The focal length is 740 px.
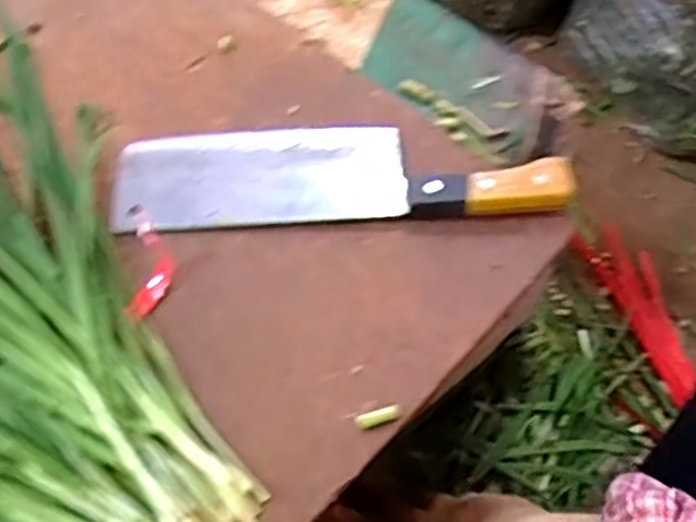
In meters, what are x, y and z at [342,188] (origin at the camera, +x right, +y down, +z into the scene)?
(-0.003, -0.044, 0.444)

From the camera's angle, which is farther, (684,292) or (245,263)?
(684,292)

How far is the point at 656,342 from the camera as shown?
81.7cm

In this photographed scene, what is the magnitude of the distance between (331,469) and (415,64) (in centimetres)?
29.2

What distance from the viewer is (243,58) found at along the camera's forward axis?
0.50 metres

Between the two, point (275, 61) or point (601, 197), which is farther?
point (601, 197)

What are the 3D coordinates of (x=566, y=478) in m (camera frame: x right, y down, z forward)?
(0.201, 0.201, 0.679)

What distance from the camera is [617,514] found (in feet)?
1.39

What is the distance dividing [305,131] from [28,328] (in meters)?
0.20

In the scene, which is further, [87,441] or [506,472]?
[506,472]

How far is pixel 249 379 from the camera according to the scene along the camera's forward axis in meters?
0.39

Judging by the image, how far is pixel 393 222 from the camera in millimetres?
433

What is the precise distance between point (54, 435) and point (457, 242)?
0.24m

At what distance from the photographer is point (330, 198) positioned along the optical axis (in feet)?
1.45

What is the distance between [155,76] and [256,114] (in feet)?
0.26

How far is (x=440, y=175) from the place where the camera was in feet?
1.46

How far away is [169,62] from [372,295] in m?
0.23

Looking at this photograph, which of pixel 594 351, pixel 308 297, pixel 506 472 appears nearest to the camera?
pixel 308 297

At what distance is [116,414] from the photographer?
0.35m

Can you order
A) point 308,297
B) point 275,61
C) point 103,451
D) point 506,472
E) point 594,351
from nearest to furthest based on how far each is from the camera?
1. point 103,451
2. point 308,297
3. point 275,61
4. point 506,472
5. point 594,351

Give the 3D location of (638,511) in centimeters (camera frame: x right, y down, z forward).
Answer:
(16.2, 13.9, 41.0)

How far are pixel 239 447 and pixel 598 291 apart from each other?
1.938 feet

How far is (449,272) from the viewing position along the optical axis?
0.42m
